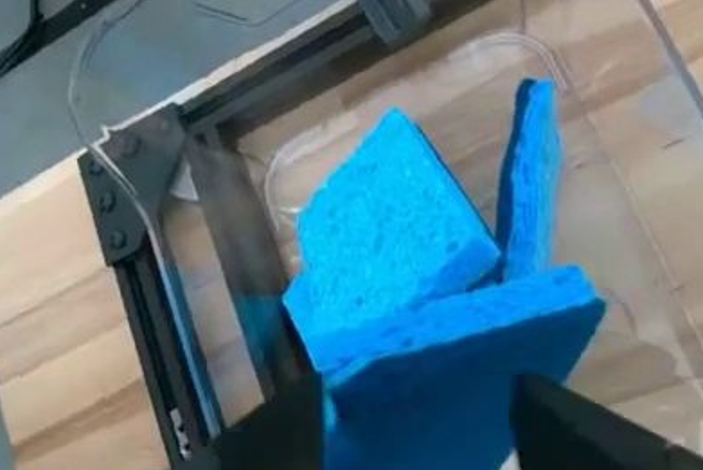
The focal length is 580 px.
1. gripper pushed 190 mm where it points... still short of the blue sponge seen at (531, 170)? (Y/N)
N
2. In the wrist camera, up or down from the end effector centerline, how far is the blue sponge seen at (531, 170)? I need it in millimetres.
up by 32
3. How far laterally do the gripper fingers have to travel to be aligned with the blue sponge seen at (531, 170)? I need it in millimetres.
right by 39
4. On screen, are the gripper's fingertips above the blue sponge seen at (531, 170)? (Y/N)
N
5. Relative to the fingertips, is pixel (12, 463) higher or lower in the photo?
lower
